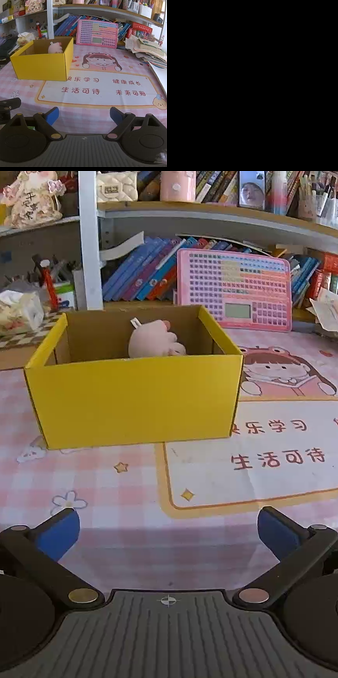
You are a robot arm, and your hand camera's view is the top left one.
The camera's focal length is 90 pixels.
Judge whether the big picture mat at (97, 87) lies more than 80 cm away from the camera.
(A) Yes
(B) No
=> (B) No
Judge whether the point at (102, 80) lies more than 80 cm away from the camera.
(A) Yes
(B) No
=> (B) No
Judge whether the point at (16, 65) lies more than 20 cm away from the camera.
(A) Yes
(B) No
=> (A) Yes
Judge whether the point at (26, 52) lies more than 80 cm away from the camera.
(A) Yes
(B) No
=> (B) No
